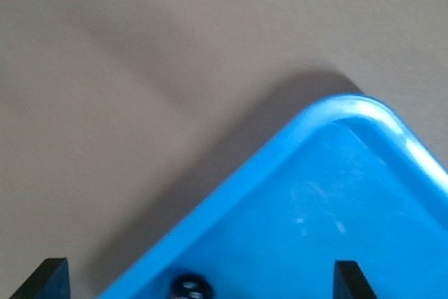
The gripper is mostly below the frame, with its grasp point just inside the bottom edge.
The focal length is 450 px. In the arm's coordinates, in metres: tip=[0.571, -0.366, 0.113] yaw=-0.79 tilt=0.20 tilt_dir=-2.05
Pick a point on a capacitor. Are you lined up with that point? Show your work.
Capacitor: pixel (191, 292)
Spot straight below the gripper: (200, 163)
Offset right in the image ≈ -0.009 m
Offset up in the image ≈ -0.079 m
Image right, in the arm's axes = (cos(yaw), sin(yaw)) = (cos(-0.79), sin(-0.79)) = (0.704, -0.710)
Image up, in the arm's axes = (-sin(yaw), cos(yaw)) = (0.710, 0.704)
Move = offset right · image right + offset up · image up = -0.009 · (0.704, -0.710) + (-0.079) · (0.710, 0.704) = (-0.062, -0.049) m
Target = tip + move = (0.571, -0.366) + (-0.062, -0.049) = (0.509, -0.415) m
Length of the move = √((-0.062)² + (-0.049)²) = 0.079 m
Lined up (within 0.02 m)? 0.079 ≥ 0.02, so no
